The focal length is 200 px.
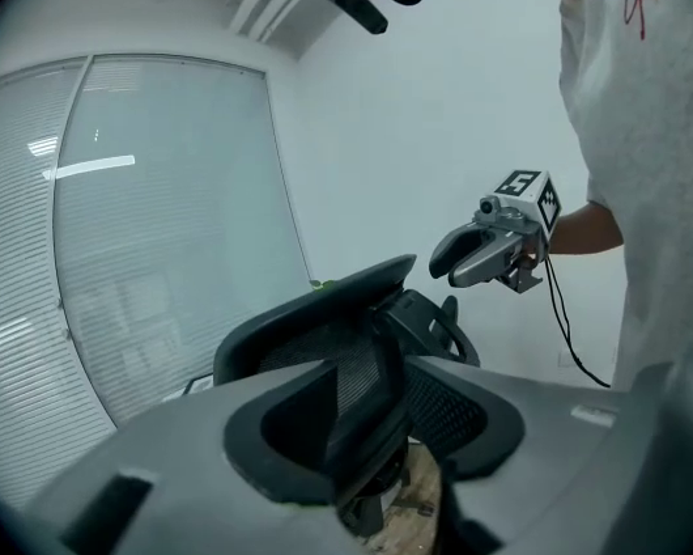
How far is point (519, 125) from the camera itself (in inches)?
16.49

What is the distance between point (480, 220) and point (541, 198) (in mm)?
87

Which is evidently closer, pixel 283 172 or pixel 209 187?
pixel 209 187

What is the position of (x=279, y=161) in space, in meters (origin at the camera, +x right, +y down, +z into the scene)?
(-0.396, -0.657, 1.004)

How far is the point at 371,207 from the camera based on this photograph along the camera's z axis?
2.782ft

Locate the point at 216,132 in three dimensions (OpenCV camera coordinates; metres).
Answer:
(-0.663, -0.703, 0.750)

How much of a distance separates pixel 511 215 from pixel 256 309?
0.975 m

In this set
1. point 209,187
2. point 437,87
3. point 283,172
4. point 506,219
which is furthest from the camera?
point 283,172

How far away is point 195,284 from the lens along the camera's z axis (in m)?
0.717

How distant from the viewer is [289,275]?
1036 millimetres

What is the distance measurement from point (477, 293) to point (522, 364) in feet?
1.288

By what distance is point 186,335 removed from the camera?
26.56 inches

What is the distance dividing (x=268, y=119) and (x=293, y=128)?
0.169 meters

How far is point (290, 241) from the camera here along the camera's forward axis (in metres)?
1.050

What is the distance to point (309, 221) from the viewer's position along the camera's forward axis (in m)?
1.071

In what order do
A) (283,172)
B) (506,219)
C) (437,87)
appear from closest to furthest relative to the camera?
(506,219)
(437,87)
(283,172)

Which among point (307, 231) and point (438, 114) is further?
point (307, 231)

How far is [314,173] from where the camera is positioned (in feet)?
3.187

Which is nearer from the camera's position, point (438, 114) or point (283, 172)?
point (438, 114)

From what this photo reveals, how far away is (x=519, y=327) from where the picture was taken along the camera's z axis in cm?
61.6

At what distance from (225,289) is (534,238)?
0.984 metres

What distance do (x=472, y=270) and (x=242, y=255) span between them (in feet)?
3.037

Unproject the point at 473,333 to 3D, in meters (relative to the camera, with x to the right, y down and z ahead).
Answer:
(0.525, 0.239, 0.715)
